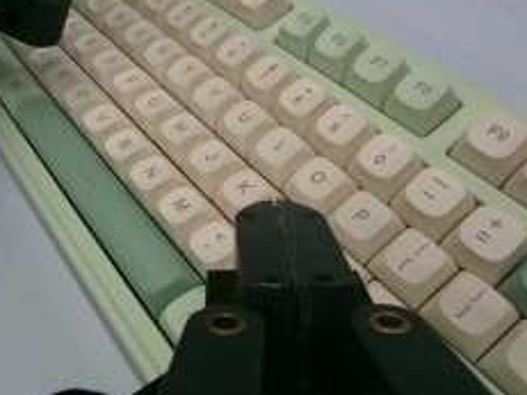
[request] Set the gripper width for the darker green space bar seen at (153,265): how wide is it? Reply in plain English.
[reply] My estimate is 1.7 centimetres.
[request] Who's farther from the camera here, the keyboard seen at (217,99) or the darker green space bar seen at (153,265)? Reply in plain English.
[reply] The keyboard, I'd say.
